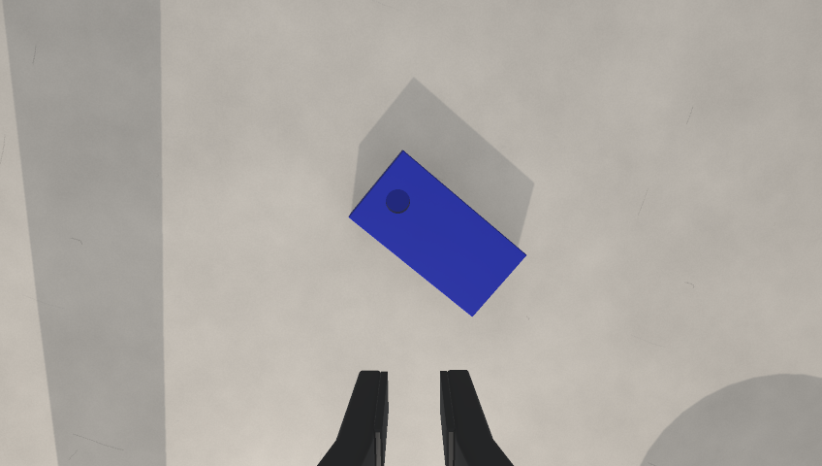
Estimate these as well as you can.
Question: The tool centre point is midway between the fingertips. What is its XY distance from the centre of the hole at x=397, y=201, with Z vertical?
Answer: roughly 36mm

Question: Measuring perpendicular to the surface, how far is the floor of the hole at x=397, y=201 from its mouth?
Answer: roughly 8mm

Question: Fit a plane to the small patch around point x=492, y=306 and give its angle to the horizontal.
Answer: roughly 0°

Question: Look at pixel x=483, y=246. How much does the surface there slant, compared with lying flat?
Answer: roughly 0°

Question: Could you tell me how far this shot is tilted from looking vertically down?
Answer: roughly 10°

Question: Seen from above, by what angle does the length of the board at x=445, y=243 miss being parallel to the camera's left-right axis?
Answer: roughly 40°

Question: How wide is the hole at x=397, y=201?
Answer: roughly 12mm

